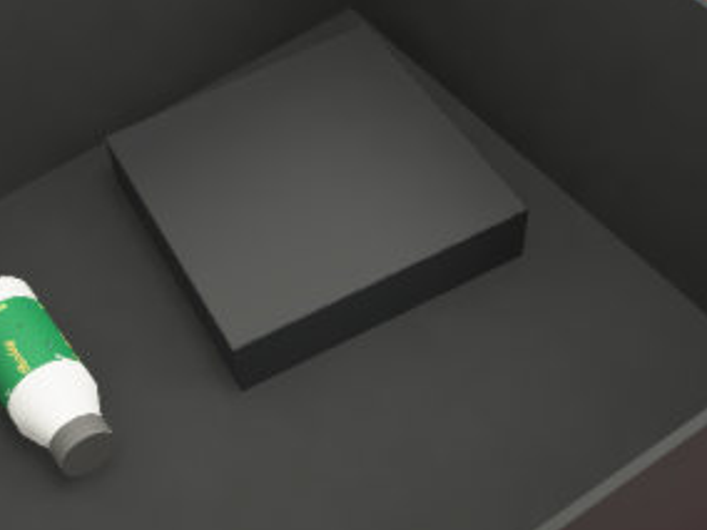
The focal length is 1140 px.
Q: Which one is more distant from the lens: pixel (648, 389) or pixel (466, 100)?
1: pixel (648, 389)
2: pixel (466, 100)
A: 2
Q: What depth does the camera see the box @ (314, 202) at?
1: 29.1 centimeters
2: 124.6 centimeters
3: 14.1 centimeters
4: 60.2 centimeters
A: 4
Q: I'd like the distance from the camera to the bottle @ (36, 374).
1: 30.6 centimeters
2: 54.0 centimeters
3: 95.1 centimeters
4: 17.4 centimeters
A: 2
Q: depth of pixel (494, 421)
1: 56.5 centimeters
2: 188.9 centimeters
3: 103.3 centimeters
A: 1
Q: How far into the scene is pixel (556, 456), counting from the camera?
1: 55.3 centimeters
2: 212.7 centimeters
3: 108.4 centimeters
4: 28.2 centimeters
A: 1
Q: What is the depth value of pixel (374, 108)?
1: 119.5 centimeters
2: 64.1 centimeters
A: 2
